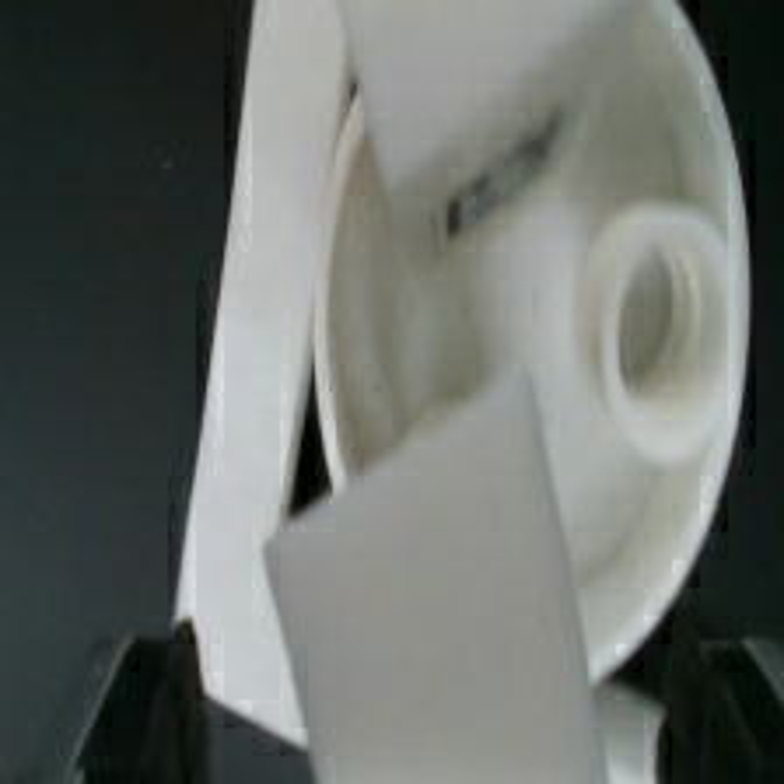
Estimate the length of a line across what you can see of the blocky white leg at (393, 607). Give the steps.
Actual span ≈ 3.7 cm
Endpoints: (283, 630), (568, 573)
Apparent span = √((568 − 283)² + (630 − 573)²) = 291 px
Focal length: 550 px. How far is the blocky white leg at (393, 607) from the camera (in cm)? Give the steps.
Distance from the camera = focal length × actual span / apparent span = 550 × 3.7 / 291 = 7.0 cm
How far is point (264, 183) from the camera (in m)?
0.130
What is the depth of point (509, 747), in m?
0.074
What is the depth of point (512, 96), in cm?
6.9
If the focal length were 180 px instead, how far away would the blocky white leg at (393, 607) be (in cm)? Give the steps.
Distance from the camera = focal length × actual span / apparent span = 180 × 3.7 / 291 = 2.3 cm
